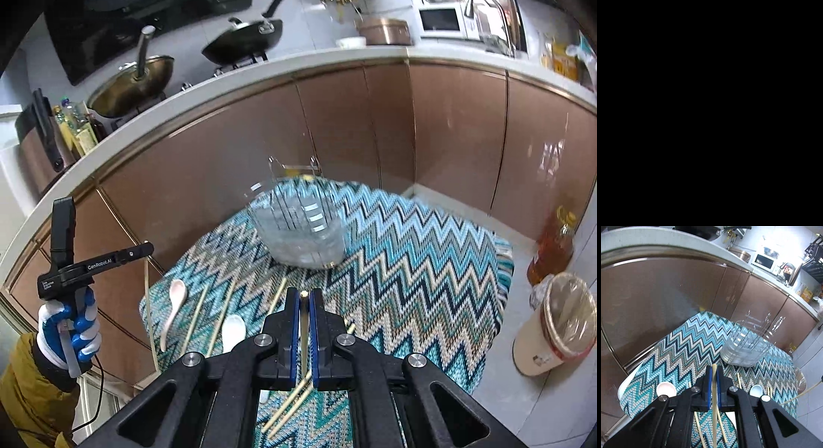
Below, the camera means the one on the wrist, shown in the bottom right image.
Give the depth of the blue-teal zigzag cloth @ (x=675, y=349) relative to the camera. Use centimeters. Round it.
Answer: It's 33 cm away.
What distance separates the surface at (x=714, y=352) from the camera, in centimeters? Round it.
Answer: Maybe 37 cm.
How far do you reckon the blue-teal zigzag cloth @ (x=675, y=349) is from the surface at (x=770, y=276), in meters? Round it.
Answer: ~1.56 m
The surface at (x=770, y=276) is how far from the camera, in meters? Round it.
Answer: Roughly 1.15 m from the viewpoint.
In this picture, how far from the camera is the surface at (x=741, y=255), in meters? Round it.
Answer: 1.02 m.
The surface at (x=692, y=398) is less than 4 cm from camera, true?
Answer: nope
